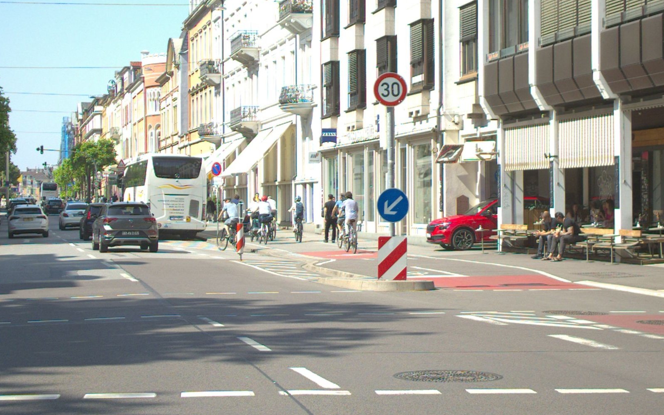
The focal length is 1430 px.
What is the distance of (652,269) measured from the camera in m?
29.6

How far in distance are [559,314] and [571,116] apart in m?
18.0

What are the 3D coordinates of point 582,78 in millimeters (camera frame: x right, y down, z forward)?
(5960, -3045, 34073)

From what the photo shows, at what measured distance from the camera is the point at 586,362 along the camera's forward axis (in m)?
13.1

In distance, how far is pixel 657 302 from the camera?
2177 centimetres

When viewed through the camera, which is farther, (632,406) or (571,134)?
(571,134)

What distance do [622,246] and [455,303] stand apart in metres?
12.2

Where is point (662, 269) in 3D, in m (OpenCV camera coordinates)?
(6.76, 1.26, 29.35)

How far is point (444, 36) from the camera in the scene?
160 feet

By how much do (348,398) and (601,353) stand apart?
164 inches

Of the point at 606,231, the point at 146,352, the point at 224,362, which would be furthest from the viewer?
the point at 606,231

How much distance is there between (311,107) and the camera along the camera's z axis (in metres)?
64.3

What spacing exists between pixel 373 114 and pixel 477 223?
45.0 ft

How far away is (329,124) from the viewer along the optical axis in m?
62.8

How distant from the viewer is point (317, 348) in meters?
14.2

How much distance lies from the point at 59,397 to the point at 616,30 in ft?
78.6

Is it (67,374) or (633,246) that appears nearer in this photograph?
(67,374)

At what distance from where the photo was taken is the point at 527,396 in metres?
10.7

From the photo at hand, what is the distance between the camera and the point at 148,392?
1085 centimetres

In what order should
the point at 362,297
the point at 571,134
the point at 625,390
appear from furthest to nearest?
the point at 571,134, the point at 362,297, the point at 625,390

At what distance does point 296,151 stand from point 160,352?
57884 mm

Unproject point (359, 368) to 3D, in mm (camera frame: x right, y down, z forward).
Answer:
(239, 1385, 12402)

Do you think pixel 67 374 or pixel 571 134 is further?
pixel 571 134
